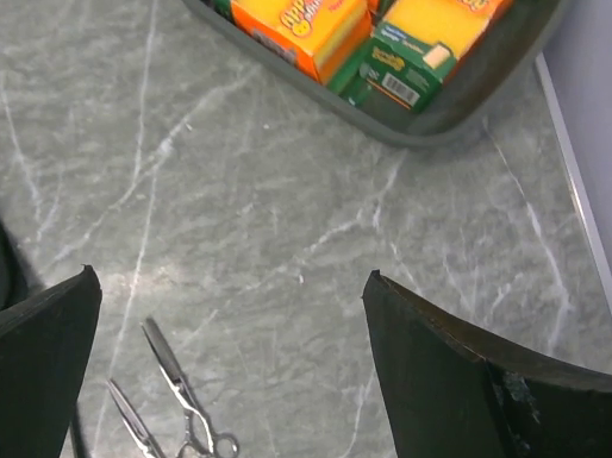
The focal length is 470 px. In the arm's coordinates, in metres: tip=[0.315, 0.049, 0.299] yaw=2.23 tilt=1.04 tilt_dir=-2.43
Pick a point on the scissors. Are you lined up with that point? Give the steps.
Scissors: pixel (193, 447)
Spot straight below the gripper: (274, 296)
Offset right in the image: about -0.075 m
Offset up in the image: about -0.136 m
Image right, in the arm's axes = (cos(yaw), sin(yaw)) = (cos(2.23), sin(2.23)) = (-0.612, 0.790)
Image up, in the arm's axes = (-sin(yaw), cos(yaw)) = (-0.790, -0.612)
Move = offset right * image right + offset up * image up = -0.075 * (-0.612, 0.790) + (-0.136) * (-0.790, -0.612) = (0.153, 0.024) m
Goal = tip + move = (0.315, 0.049) + (0.153, 0.024) = (0.468, 0.073) m
Distance to move = sqrt(0.153^2 + 0.024^2) = 0.155 m
Lined up (within 0.02 m)? 0.155 >= 0.02, so no
